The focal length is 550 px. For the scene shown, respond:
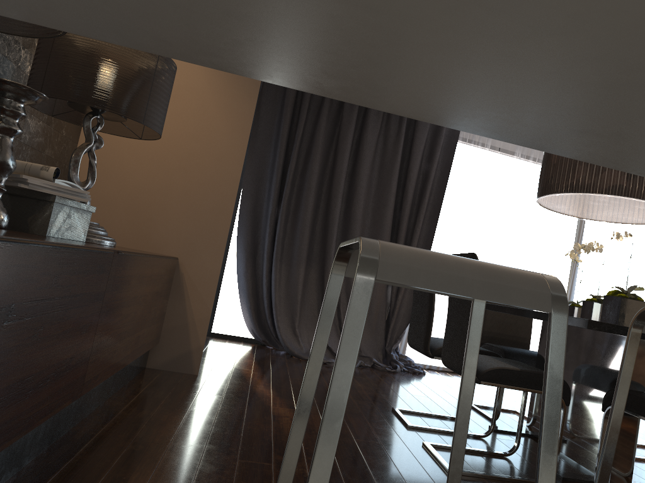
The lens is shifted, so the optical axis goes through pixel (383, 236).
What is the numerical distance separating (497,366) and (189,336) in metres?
1.94

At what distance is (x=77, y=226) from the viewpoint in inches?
89.7

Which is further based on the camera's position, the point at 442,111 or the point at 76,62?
the point at 76,62

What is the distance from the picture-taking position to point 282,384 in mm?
3600

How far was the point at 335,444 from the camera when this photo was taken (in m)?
0.78

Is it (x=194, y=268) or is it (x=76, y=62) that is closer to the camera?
(x=76, y=62)

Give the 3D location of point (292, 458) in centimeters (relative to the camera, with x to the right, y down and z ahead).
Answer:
(-19, 45, 113)

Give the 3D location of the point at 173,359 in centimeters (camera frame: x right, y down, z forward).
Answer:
(-128, 75, 338)

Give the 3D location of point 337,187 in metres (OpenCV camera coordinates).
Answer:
(-0.43, -0.46, 5.22)

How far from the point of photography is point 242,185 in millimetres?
5099

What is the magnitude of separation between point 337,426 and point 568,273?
19.3 ft

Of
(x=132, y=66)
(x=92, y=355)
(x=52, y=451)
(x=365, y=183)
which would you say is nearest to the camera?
(x=52, y=451)

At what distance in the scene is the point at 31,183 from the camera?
2004 mm

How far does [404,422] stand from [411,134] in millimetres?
3270

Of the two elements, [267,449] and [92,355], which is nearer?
[92,355]

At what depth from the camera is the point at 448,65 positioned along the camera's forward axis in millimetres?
564

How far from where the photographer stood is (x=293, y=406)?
306 centimetres

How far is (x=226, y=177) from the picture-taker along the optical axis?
11.5 feet

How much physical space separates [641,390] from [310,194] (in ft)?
10.9

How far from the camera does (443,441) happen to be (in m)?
2.92

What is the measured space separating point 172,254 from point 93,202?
55 cm

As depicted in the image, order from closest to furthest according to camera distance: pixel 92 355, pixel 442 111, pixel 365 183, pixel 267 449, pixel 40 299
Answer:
pixel 442 111 → pixel 40 299 → pixel 92 355 → pixel 267 449 → pixel 365 183

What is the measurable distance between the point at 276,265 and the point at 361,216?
37.2 inches
